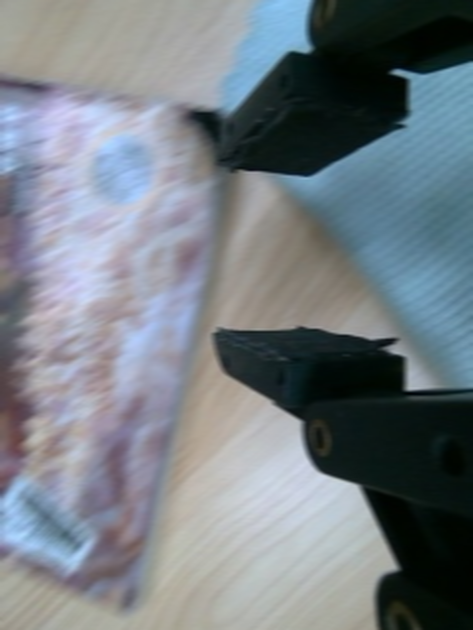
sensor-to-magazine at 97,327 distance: 15.9 centimetres
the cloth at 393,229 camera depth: 14.3 centimetres
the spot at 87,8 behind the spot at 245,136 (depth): 7.0 centimetres
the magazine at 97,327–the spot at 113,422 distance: 3.6 centimetres
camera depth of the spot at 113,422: 16.2 centimetres
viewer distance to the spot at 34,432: 16.9 centimetres
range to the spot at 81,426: 16.5 centimetres
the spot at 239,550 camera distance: 16.7 centimetres
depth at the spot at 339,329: 15.1 centimetres
